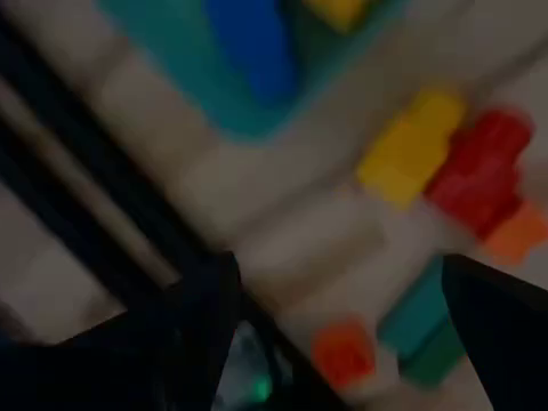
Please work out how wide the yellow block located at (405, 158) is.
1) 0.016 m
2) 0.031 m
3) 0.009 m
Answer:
2
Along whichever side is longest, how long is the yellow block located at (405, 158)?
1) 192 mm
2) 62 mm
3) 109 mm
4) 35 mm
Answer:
2
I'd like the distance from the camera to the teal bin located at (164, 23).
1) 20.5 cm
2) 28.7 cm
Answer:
1
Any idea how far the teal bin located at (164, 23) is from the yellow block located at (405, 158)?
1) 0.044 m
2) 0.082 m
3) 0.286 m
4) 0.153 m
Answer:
4
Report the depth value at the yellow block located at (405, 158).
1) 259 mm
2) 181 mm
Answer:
2
